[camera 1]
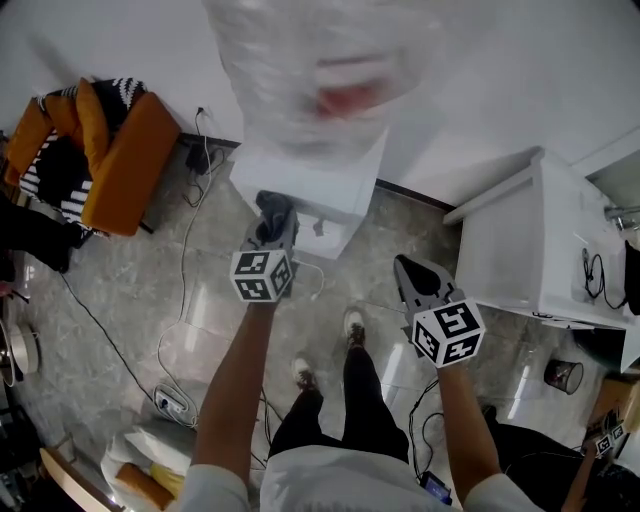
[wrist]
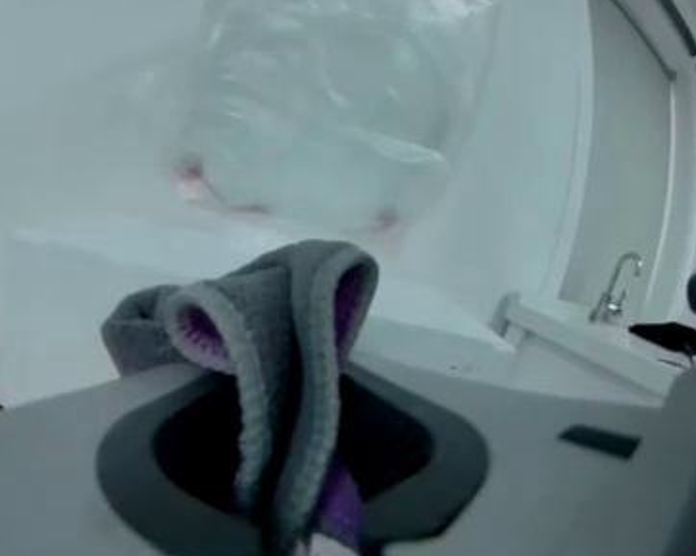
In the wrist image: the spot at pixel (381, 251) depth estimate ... 62.4 cm
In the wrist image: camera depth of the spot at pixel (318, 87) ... 13.7 cm
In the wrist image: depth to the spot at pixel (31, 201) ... 37.3 cm
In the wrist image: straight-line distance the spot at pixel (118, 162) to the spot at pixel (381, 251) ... 57.5 cm
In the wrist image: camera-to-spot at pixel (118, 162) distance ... 41.6 cm
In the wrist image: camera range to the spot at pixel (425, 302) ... 70.0 cm
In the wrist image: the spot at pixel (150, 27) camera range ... 35.0 cm
